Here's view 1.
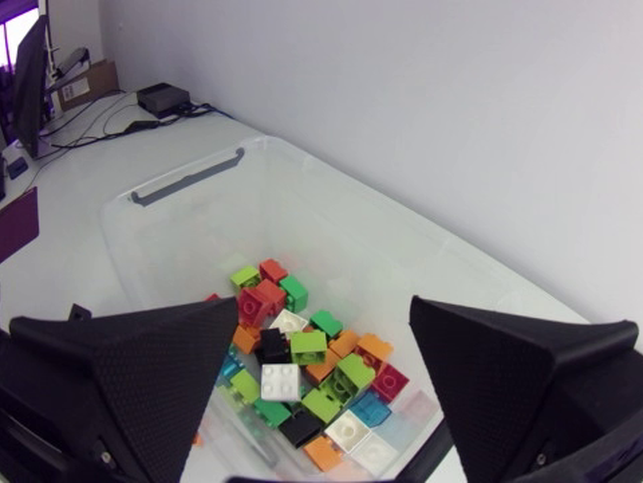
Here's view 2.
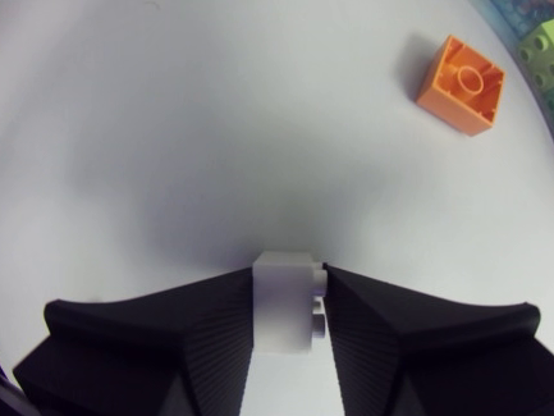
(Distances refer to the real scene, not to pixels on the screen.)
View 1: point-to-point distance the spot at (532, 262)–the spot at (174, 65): 47 inches
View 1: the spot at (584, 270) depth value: 13 inches
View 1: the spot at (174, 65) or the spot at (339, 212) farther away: The spot at (174, 65)
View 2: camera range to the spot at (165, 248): 5 inches
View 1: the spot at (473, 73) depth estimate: 13 inches
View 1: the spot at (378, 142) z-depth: 20 inches
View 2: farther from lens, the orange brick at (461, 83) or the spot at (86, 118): The spot at (86, 118)
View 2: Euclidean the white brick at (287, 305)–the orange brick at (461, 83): 4 inches
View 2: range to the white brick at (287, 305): 4 inches
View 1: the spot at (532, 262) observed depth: 16 inches
